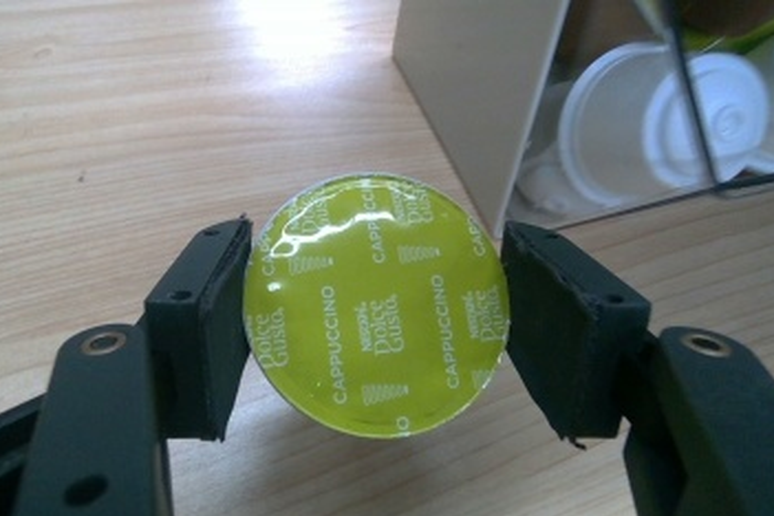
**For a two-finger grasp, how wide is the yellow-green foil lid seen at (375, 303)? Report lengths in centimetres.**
4.9

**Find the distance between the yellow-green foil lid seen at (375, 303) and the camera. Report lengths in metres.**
0.084

